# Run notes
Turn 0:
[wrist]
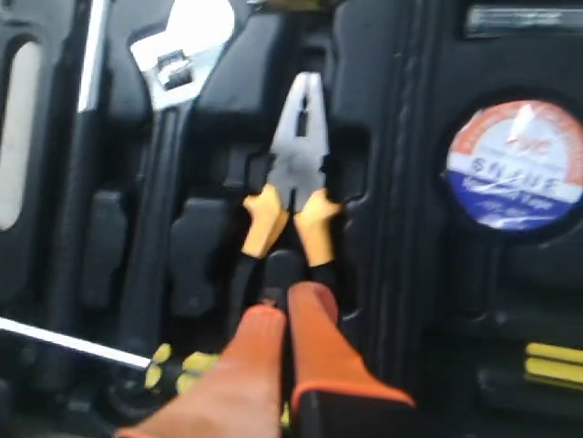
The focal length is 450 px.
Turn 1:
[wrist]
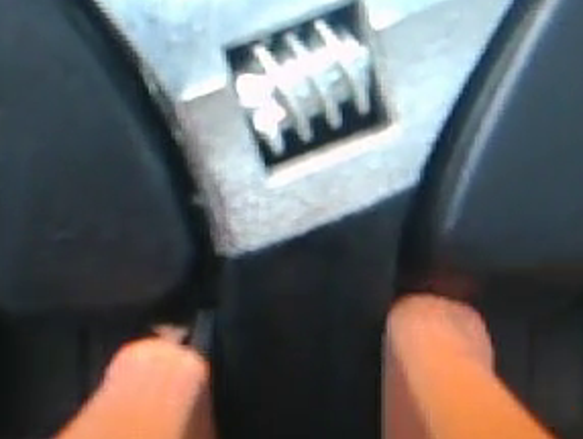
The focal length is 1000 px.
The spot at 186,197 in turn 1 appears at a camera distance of 10.2 centimeters.
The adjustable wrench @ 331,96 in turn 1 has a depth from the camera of 10.0 centimeters.
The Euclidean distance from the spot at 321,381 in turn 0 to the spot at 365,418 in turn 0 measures 1.2 centimeters.
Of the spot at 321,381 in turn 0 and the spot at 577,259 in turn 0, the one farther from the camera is the spot at 577,259 in turn 0.
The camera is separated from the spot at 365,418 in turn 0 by 6.4 centimeters.
